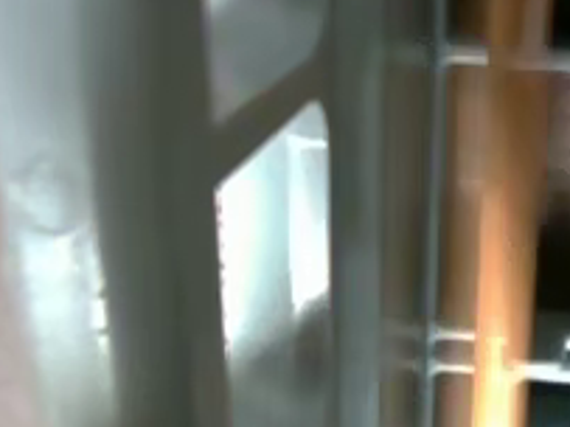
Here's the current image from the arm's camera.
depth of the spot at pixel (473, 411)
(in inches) About 5.8 inches
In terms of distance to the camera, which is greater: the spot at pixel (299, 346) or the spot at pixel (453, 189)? The spot at pixel (453, 189)
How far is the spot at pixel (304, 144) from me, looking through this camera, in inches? About 3.4 inches
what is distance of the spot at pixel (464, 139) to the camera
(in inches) About 5.2 inches
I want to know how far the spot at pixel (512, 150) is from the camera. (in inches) About 5.2 inches
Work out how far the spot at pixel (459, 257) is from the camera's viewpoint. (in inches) About 5.5 inches
